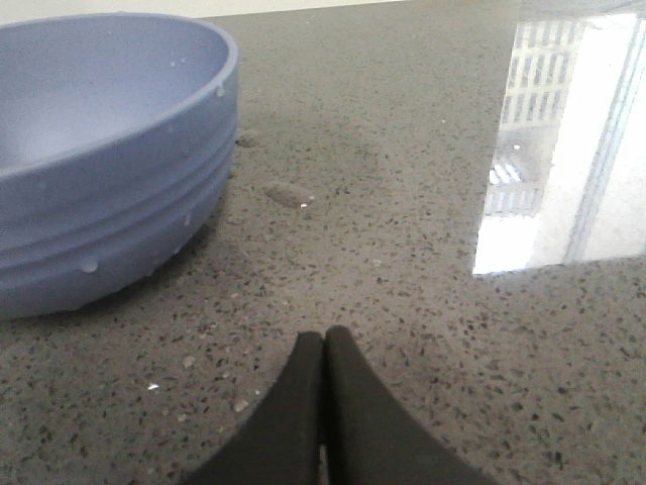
whats the distance gripper tips -> the bowl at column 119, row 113
Report lengths in cm. Round it. Tell me briefly.
Answer:
Looks like 18 centimeters.
